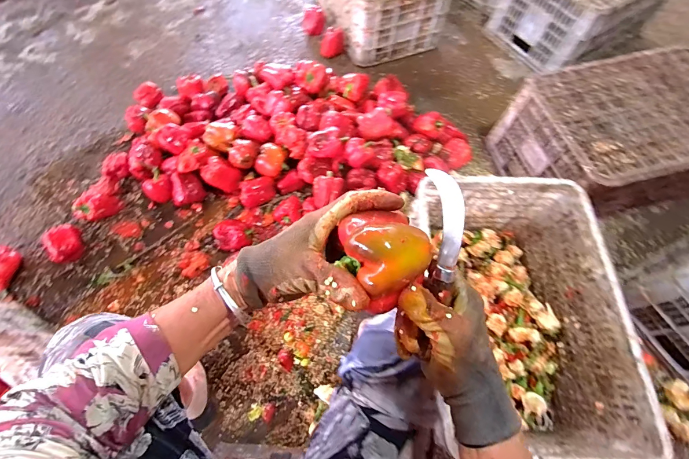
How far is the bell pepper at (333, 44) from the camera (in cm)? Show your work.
Opposite edges: (330, 26), (330, 58)
True size: about 12.1 cm
Apparent size = 58 - 26 = 32 px
Focal length: about 340 px
Depth = focal length * true size / apparent size = 340 * 12.1 / 32 = 128.6 cm
